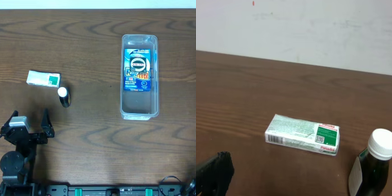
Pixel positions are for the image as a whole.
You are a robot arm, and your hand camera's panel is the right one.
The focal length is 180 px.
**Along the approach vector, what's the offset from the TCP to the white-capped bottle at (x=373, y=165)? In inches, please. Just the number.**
3.1

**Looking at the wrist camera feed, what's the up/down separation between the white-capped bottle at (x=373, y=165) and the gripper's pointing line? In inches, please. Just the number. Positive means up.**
-3.6

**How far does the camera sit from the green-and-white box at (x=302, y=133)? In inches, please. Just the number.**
12.0

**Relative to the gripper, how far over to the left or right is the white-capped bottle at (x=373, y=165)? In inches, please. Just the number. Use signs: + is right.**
2.6

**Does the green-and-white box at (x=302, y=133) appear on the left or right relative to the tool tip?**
left

